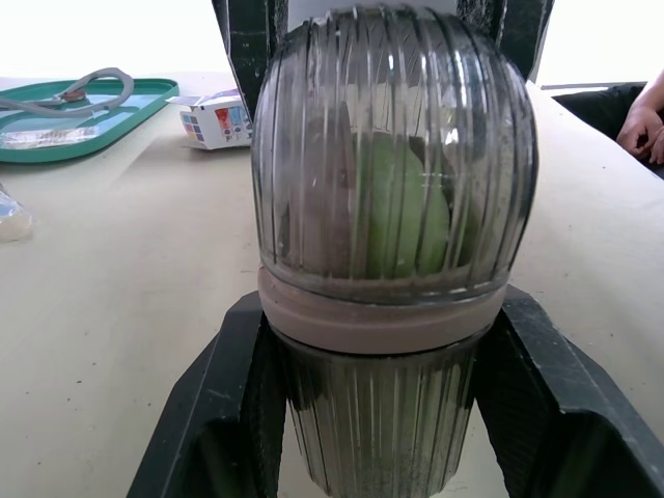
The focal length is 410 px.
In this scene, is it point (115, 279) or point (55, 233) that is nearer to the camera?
point (115, 279)

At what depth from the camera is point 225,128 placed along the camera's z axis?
0.318m

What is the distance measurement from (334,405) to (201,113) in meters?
0.287

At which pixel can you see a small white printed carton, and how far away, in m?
(216, 119), 0.312 m

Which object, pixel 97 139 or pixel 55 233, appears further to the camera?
pixel 97 139

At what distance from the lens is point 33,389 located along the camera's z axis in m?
0.152

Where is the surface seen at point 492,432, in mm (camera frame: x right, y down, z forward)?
(30, 34, 76)

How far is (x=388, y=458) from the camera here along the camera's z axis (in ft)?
0.251

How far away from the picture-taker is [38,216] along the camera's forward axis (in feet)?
0.865

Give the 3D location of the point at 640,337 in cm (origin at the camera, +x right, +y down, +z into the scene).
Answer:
(11.7, 3.4, 15.5)

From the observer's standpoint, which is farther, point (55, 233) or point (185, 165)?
point (185, 165)

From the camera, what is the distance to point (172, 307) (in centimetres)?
18.4

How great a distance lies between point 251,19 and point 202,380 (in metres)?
0.058

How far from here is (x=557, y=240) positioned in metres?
0.210

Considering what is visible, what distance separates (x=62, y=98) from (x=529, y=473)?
526 mm

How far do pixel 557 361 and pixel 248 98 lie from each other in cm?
6.6

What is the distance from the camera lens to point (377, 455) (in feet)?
0.250

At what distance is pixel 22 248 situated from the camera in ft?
0.763
